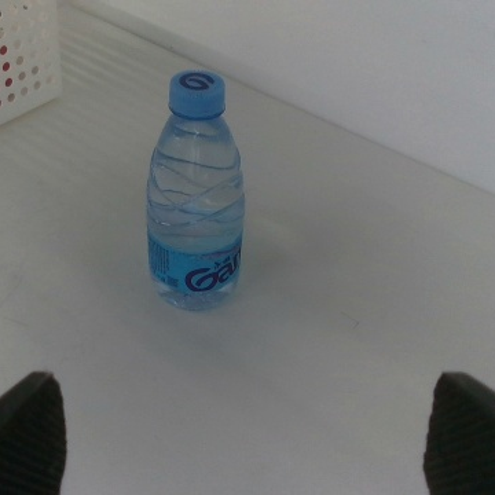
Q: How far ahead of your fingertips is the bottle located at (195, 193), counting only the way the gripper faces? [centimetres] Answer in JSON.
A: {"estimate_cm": 25.7}
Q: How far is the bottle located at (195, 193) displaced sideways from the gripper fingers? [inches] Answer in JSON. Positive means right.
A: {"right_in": -0.8}
